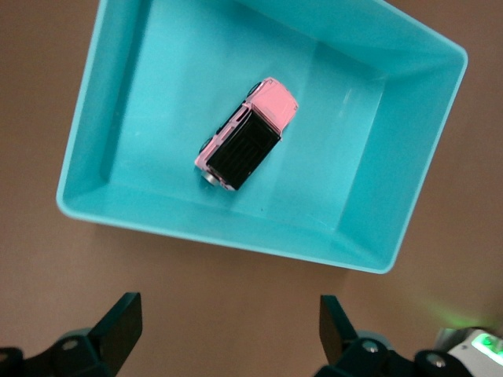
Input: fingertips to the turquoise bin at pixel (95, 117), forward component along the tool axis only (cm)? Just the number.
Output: 9.1
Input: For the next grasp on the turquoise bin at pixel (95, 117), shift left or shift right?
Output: left
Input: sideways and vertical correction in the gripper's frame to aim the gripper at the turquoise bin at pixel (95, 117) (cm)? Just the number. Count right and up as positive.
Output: (-11.4, 10.8)
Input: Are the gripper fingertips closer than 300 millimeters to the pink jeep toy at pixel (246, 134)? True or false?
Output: true
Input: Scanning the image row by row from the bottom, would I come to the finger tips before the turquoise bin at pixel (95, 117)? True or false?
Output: true
